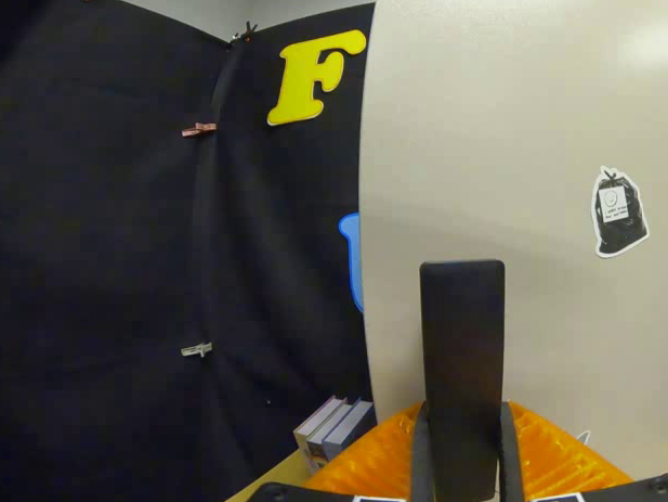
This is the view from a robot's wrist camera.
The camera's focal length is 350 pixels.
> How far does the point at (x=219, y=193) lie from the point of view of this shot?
Around 38.6 inches.
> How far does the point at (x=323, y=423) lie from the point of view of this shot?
Around 19.9 inches.
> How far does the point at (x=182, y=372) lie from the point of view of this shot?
Around 34.7 inches.
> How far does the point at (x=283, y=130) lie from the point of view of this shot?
Around 34.9 inches.
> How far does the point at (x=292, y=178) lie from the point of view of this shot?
Around 34.5 inches.
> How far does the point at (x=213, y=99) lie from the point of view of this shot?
Around 38.8 inches.
